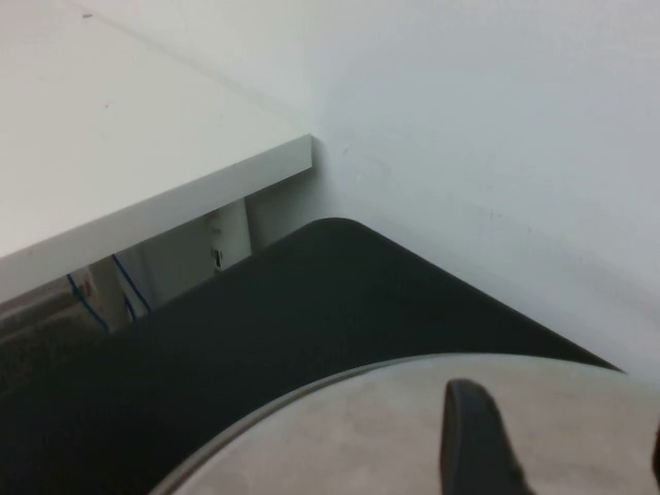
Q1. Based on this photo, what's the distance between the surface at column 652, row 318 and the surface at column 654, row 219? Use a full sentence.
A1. The surface at column 652, row 318 and the surface at column 654, row 219 sit about 6 centimetres from each other.

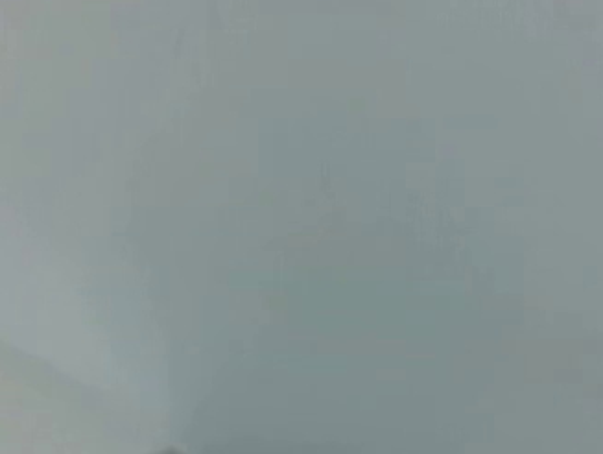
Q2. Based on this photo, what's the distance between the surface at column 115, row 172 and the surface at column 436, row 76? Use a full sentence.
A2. The surface at column 115, row 172 and the surface at column 436, row 76 sit about 22 centimetres from each other.

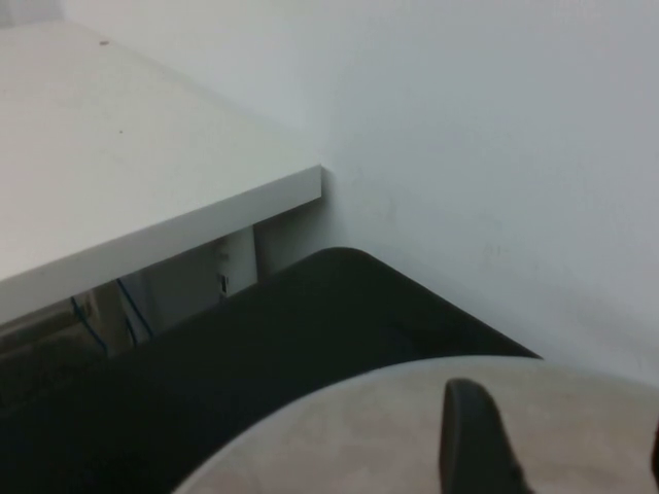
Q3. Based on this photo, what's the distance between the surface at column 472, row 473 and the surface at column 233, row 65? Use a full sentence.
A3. The surface at column 472, row 473 and the surface at column 233, row 65 sit about 56 centimetres from each other.

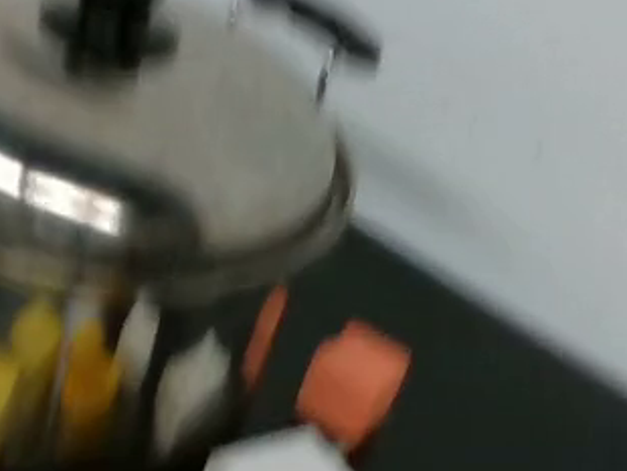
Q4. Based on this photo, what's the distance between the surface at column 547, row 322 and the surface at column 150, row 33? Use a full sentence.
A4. The surface at column 547, row 322 and the surface at column 150, row 33 sit about 32 centimetres from each other.

